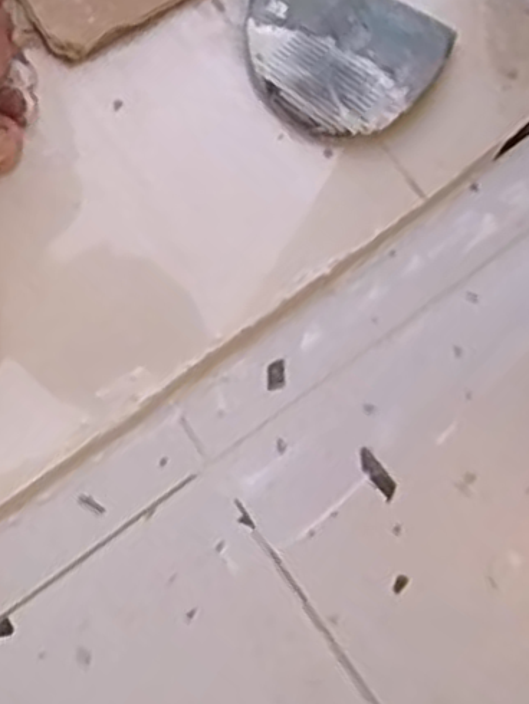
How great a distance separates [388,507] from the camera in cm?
49.6

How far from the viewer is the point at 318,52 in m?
0.484

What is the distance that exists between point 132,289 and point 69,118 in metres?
0.096

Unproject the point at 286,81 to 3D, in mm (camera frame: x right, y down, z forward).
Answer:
(12, -140, 490)

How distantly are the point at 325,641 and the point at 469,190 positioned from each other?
0.234 m

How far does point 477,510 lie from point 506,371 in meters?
0.069

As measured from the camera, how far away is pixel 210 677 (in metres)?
0.491

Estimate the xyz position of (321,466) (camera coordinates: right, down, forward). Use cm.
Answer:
(2.6, 5.4, 50.0)

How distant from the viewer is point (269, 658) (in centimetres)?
49.2

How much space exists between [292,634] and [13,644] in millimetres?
134

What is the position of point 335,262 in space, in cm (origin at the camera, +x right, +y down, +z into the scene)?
(3.5, -4.6, 49.4)

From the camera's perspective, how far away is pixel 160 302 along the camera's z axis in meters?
0.486

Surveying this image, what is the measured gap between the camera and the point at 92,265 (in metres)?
0.483

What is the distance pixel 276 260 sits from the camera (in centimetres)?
49.0

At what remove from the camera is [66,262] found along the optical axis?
48.1 cm

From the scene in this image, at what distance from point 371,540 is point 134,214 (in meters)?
0.196

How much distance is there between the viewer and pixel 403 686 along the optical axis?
1.622ft

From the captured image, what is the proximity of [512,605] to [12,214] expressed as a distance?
1.007ft
